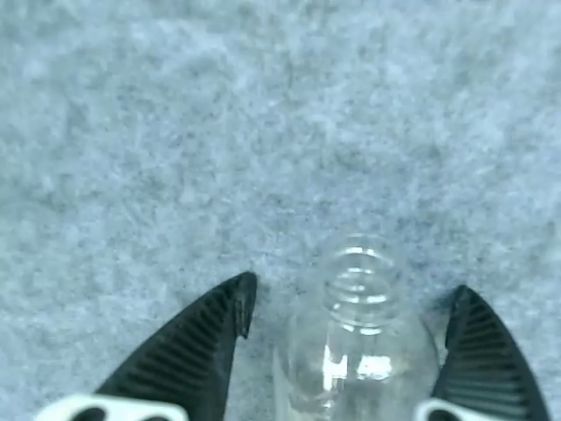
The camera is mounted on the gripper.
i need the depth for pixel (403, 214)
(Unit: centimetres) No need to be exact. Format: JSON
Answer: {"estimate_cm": 10}
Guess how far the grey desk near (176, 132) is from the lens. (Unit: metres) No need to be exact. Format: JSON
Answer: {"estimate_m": 0.10}
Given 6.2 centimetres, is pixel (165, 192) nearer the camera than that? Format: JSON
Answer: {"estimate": false}
